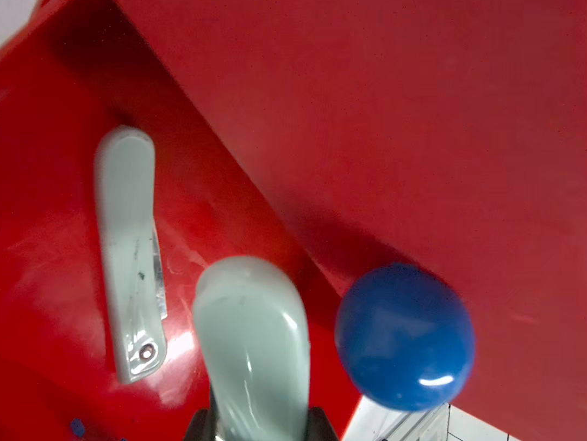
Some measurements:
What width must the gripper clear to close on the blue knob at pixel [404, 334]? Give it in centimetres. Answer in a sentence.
The real-world width of the blue knob at pixel [404, 334] is close to 2.7 centimetres.

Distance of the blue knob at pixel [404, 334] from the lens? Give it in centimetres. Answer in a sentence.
From the viewpoint of this photo, the blue knob at pixel [404, 334] is 7.2 centimetres away.

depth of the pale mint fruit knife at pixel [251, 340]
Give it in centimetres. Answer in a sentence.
The pale mint fruit knife at pixel [251, 340] lies at roughly 7.9 centimetres from the camera.

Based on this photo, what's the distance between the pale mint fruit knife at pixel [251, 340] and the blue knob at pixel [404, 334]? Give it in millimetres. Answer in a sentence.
As the crow flies, the pale mint fruit knife at pixel [251, 340] to the blue knob at pixel [404, 334] is 31 millimetres.

